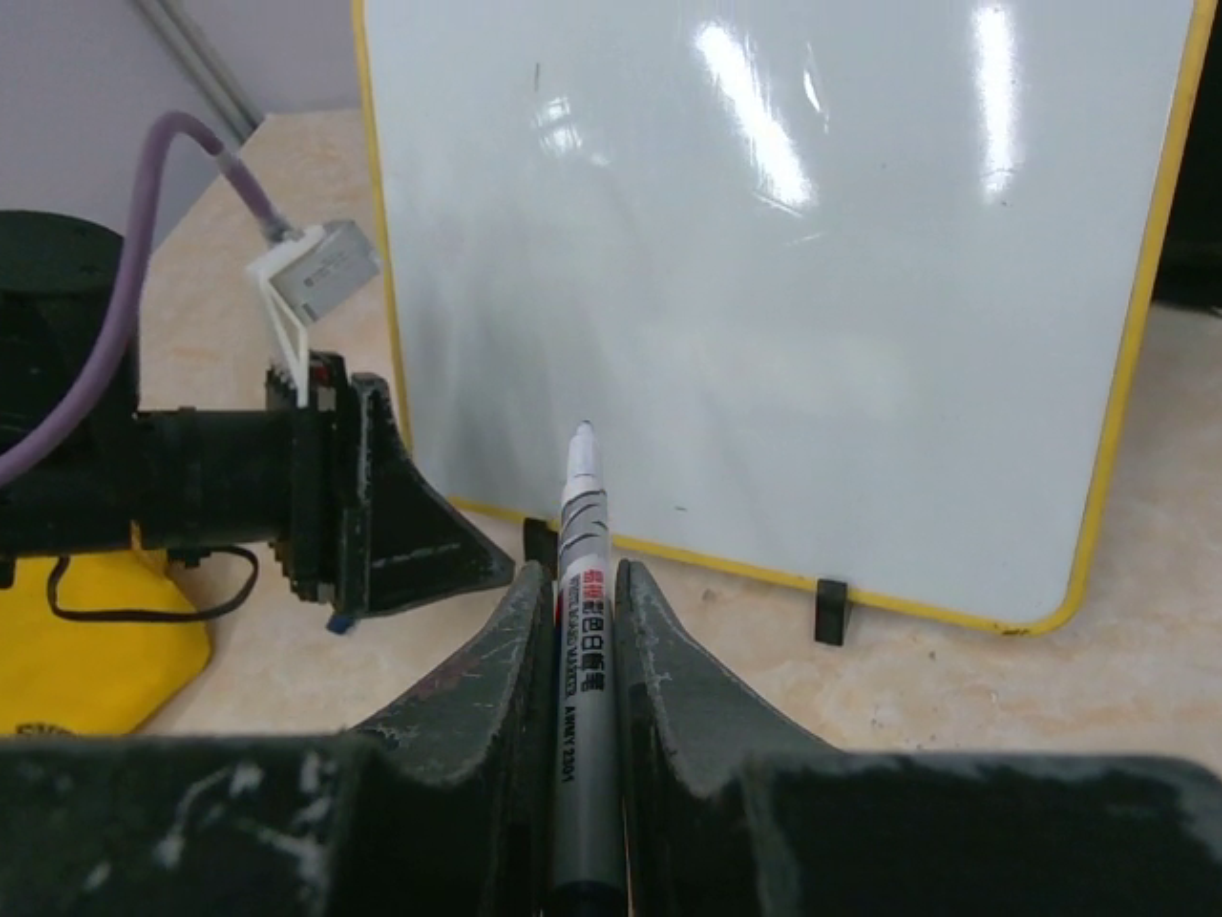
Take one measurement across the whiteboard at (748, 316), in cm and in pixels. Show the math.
Real size ≈ 34.1 cm
Edges: (392, 316), (1142, 316)
Size in pixels = 1142 − 392 = 750 px
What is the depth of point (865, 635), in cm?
39.0
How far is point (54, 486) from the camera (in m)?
0.288
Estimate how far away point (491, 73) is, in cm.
36.7
